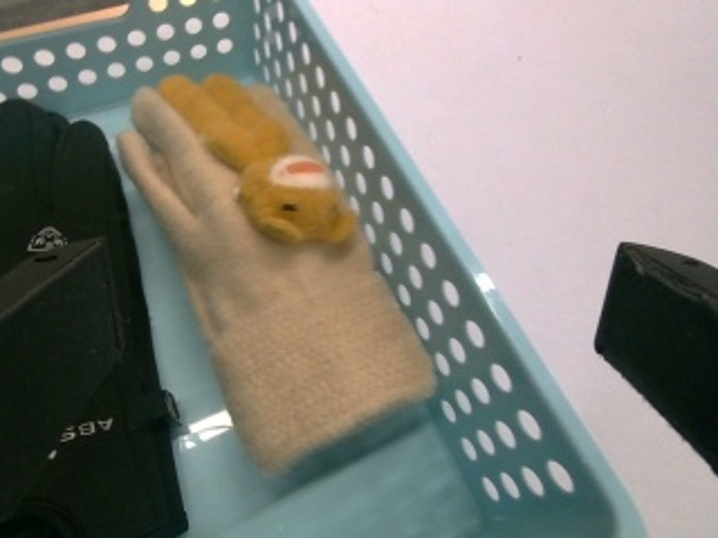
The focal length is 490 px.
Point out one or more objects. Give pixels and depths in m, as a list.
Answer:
- pale blue perforated plastic basket (479,370): 0.160 m
- cuff (326,368): 0.167 m

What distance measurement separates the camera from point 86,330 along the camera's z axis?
0.254 feet

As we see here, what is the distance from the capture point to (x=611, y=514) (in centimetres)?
12.7

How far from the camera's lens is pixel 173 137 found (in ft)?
0.687

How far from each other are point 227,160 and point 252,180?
2.3 cm

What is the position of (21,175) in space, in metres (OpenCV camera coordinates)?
(-0.143, -0.040, 0.196)

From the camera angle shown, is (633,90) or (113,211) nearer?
(113,211)

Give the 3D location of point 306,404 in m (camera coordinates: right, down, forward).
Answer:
(-0.018, 0.046, 0.163)

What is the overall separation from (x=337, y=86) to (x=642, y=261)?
0.141m

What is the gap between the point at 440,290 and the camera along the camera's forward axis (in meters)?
0.165

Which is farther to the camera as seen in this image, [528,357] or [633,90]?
[633,90]

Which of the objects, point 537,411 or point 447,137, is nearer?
point 537,411

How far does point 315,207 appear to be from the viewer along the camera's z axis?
17.7cm

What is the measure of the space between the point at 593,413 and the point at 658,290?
0.167 m

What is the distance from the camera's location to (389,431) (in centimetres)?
20.0

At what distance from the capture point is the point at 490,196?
27.1 centimetres

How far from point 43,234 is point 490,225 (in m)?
0.209

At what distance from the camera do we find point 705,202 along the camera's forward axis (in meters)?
0.291
